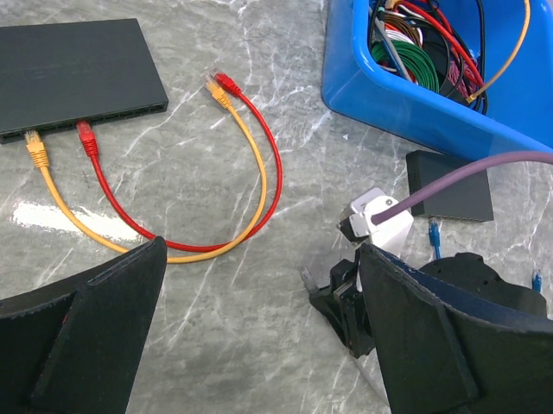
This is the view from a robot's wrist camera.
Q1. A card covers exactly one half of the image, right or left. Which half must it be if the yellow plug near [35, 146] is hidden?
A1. left

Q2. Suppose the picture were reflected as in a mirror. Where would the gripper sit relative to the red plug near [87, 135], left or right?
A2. left

